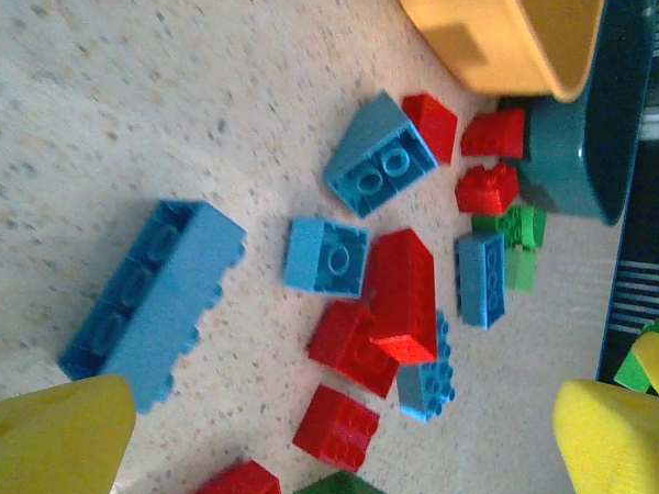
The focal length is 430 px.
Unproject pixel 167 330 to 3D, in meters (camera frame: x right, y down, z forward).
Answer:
(-0.048, 0.025, 0.127)

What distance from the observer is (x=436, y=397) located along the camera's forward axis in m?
0.269

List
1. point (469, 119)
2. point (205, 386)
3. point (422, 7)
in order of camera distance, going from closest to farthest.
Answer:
point (205, 386) → point (422, 7) → point (469, 119)

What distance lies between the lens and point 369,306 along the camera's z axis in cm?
22.1

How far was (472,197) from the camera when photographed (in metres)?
0.289

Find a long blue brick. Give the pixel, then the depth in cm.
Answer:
(148,300), 12.2 cm

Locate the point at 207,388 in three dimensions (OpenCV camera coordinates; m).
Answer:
(-0.050, 0.057, 0.174)

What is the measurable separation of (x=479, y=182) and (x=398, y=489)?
0.212m

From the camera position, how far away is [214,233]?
0.135m

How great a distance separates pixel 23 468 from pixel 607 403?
0.320 ft

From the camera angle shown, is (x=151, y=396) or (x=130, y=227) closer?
(x=151, y=396)

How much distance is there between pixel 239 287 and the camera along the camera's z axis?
0.180 metres

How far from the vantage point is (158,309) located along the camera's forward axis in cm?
12.5

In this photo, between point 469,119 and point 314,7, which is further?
point 469,119

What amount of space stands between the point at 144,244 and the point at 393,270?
121 mm

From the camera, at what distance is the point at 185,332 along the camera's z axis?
131 millimetres

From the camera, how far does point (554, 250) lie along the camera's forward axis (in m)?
0.456

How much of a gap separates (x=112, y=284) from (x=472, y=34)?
209mm
